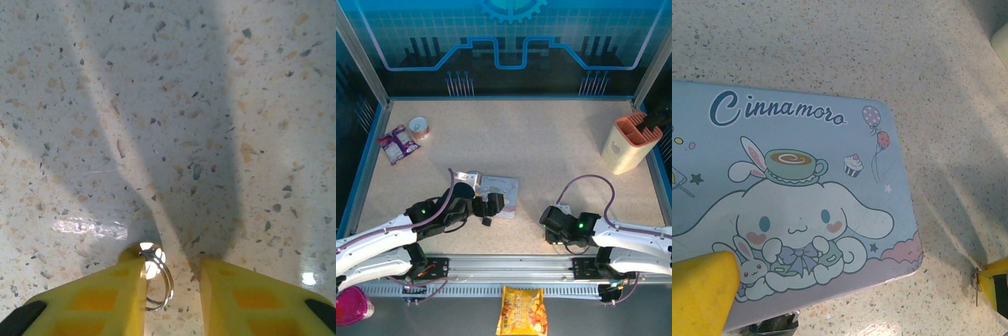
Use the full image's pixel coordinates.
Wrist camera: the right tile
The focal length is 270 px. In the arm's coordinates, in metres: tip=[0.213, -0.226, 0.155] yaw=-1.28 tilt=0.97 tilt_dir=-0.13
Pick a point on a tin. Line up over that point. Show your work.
Tin: pixel (784, 140)
Going straight down, the gripper lands at: (808, 270)
Offset right in the image ~ -0.021 m
Offset up in the image ~ 0.073 m
Image right, in the arm's axes = (cos(yaw), sin(yaw)) = (cos(-1.28), sin(-1.28)) = (0.287, -0.958)
Image up, in the arm's axes = (-sin(yaw), cos(yaw)) = (0.958, 0.287)
Move = offset right * image right + offset up * image up = -0.021 * (0.287, -0.958) + 0.073 * (0.958, 0.287) = (0.064, 0.041) m
New position = tip + move = (0.213, -0.226) + (0.064, 0.041) = (0.277, -0.185) m
Distance to move = sqrt(0.064**2 + 0.041**2) = 0.076 m
Lined up to begin with (within 0.02 m)? 0.076 >= 0.02, so no
